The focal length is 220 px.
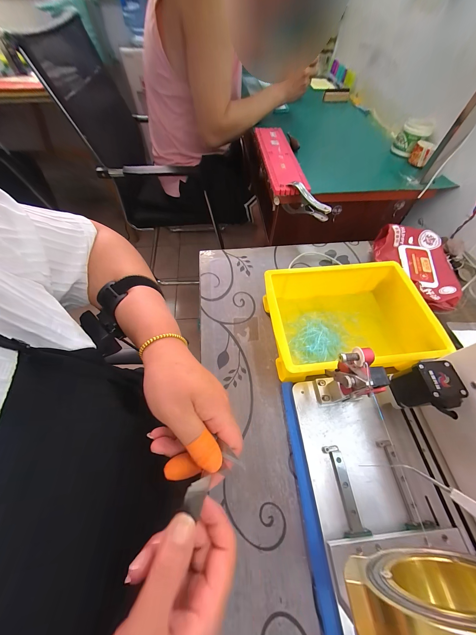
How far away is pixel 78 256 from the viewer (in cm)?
25.8

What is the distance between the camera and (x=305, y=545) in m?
0.249

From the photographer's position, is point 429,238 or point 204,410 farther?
point 429,238

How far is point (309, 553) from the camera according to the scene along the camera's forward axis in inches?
9.61

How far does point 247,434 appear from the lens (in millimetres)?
306

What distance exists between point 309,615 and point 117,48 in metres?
1.902

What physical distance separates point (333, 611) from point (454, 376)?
27.2 cm

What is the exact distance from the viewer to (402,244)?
0.435 m

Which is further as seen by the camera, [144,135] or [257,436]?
[144,135]

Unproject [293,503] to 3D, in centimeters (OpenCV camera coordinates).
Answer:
(6.9, 23.1, 26.9)

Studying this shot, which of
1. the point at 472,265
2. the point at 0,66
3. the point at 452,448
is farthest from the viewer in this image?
the point at 0,66

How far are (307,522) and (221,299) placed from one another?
345 mm

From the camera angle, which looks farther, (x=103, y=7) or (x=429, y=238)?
(x=103, y=7)

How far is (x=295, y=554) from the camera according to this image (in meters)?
0.246

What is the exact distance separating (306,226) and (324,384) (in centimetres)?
63.8

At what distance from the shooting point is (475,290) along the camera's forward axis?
428mm

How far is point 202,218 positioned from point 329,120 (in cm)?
62.2

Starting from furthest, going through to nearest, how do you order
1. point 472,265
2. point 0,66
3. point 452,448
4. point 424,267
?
point 0,66, point 472,265, point 424,267, point 452,448

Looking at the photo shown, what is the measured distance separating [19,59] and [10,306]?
1.621 metres

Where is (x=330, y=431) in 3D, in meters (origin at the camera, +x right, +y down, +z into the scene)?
(0.125, 0.154, 0.292)

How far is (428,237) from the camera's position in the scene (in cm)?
43.6

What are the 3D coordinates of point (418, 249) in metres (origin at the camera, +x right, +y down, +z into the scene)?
(0.356, -0.135, 0.427)

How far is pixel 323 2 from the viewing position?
422mm
